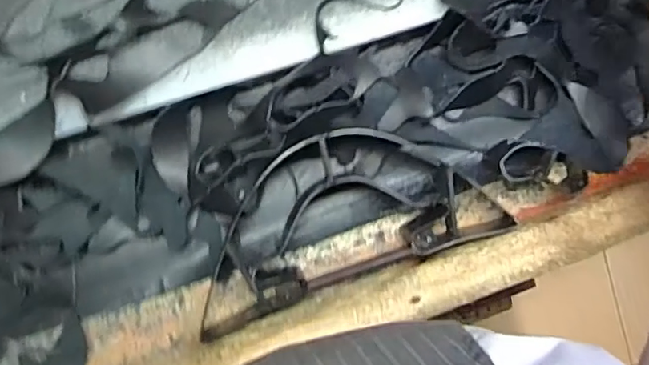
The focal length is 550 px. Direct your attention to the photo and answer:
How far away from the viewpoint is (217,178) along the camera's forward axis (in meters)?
0.433

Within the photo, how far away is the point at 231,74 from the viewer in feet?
1.382

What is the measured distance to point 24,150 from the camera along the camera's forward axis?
402 millimetres

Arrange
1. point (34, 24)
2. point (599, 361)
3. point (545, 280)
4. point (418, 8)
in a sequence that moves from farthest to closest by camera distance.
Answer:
1. point (545, 280)
2. point (418, 8)
3. point (34, 24)
4. point (599, 361)

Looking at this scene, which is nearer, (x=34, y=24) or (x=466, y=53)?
(x=34, y=24)

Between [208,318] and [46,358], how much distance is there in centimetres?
13.1

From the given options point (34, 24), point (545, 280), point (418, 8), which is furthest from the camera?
point (545, 280)

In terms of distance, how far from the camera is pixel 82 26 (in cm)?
39.8

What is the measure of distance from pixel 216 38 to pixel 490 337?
0.926 ft

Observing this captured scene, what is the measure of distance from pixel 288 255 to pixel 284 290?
0.031 meters

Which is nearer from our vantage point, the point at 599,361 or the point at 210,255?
the point at 599,361

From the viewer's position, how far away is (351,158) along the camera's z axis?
0.474 meters

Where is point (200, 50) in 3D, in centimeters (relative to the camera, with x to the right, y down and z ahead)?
(-9.3, -9.9, 41.3)

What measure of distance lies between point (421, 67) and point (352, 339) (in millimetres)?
244

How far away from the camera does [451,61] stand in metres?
0.468

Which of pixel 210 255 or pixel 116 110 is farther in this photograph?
pixel 210 255

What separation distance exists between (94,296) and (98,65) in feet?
0.596

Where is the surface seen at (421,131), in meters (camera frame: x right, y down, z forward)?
(0.082, -0.043, 0.465)

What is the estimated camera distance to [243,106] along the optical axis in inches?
17.99

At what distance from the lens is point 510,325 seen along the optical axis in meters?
1.505

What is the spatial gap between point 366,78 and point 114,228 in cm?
23.5

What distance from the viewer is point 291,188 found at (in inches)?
18.27

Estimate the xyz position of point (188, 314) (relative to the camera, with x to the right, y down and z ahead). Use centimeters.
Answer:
(-11.2, 10.8, 45.4)
